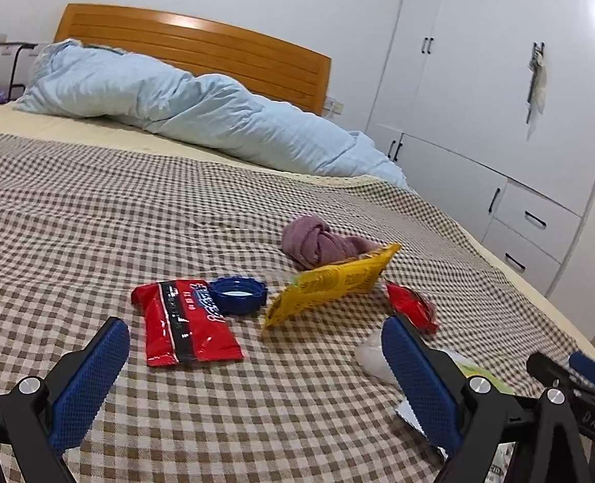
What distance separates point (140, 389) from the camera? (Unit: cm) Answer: The camera sees point (140, 389) at a depth of 16.0 cm.
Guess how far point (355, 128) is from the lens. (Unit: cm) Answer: From where the picture was taken, point (355, 128) is about 222.4 cm away.
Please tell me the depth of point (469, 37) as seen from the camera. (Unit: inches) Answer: The range from the camera to point (469, 37) is 52.0 in.
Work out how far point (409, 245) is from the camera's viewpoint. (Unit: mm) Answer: The camera sees point (409, 245) at a depth of 639 mm.
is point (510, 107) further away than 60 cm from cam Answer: yep
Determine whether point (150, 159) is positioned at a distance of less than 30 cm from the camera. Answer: nope
